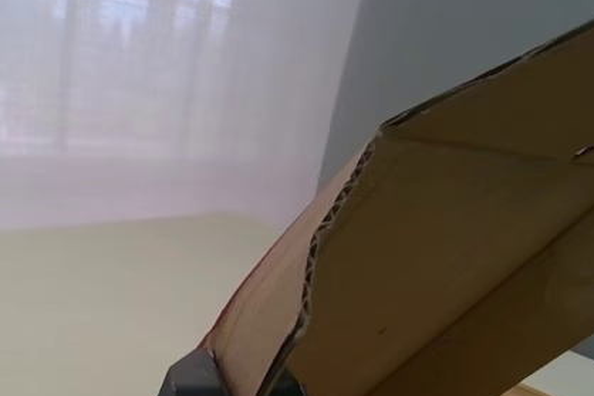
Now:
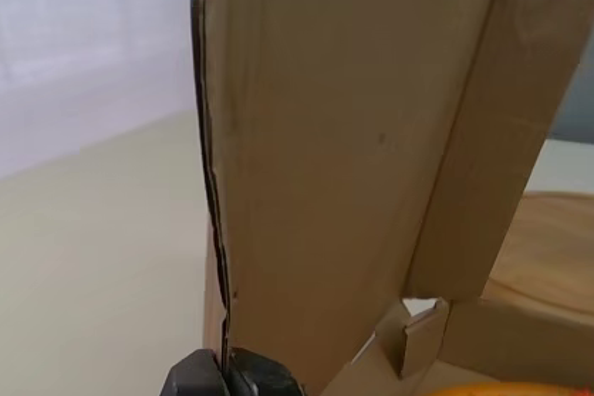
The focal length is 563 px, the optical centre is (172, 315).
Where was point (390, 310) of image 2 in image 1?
out of view
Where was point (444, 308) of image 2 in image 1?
out of view
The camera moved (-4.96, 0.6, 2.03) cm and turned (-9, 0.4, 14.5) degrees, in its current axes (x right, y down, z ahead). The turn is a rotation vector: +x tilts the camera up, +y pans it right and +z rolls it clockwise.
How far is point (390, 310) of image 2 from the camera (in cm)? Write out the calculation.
Same point in image 1: out of view, so can't triangulate
Estimated depth ~ 28.4 cm
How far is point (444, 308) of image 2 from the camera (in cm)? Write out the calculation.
Same point in image 1: out of view, so can't triangulate
Estimated depth ~ 27.6 cm
